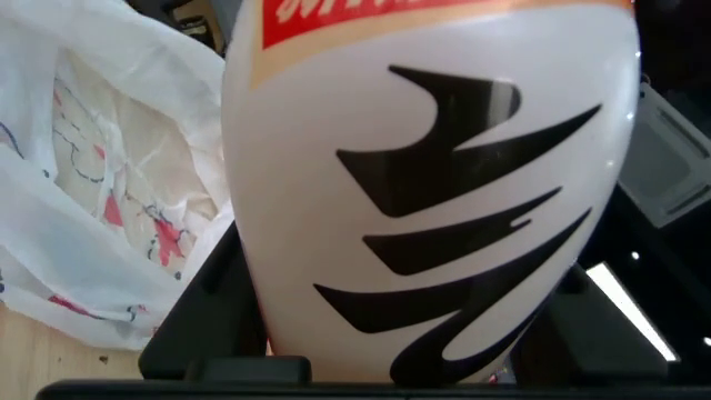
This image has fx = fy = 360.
Let me know the depth of point <57, 218>. A rough figure will do.
171 millimeters
In this photo, does point <654, 198> lie less than 1400 millimeters from the point the shot was taken from? True or false?
False
What's the spatial distance between point <57, 218> and point <642, 179>? A rough figure will do.
3265 millimeters
Looking at this photo, what's the depth of point <81, 368>? A rough figure will do.
186 millimeters
need distance point <148, 251> to point <81, 368>
A rough figure will do.
121 millimeters
Between point <169, 69> and point <86, 33>, which is nearer the lens?
Point <86, 33>
Roughly how far is point <169, 69> from point <86, 33> in the actual scene? A rough figure will do.
79 millimeters
Camera-to-point <642, 179> range? A rough figure will do.
2563 millimeters
